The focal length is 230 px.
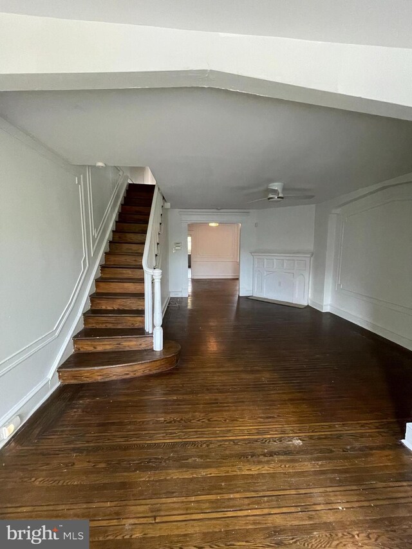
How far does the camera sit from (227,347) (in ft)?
10.6

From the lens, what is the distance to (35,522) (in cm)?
115

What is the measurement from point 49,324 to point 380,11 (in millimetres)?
2897

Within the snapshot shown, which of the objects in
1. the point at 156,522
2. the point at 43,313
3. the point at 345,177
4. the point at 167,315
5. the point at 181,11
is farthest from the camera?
the point at 167,315

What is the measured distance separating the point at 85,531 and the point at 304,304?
5293mm

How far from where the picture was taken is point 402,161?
257cm

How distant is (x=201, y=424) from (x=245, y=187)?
312cm

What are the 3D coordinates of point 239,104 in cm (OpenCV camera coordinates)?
(21, -108, 147)

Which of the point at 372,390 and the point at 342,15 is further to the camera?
the point at 372,390

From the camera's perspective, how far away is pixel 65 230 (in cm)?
243

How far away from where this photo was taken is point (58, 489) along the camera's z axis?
1.30m

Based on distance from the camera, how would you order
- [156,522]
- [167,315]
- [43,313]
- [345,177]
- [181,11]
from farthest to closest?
1. [167,315]
2. [345,177]
3. [43,313]
4. [156,522]
5. [181,11]

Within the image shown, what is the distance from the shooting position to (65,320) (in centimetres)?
244

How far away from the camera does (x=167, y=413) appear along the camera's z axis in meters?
1.92

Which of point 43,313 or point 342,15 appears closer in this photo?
point 342,15

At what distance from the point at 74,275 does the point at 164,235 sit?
8.55 feet

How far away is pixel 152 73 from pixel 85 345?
259cm

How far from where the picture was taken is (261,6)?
0.87m

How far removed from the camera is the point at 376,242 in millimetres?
3754

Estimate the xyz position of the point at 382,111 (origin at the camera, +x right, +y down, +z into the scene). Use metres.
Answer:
(0.87, -0.81, 1.15)

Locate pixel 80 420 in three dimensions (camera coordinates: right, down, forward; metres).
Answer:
(-1.00, 1.16, 1.84)

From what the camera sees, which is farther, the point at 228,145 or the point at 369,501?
the point at 228,145

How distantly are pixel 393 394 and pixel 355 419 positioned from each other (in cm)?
67
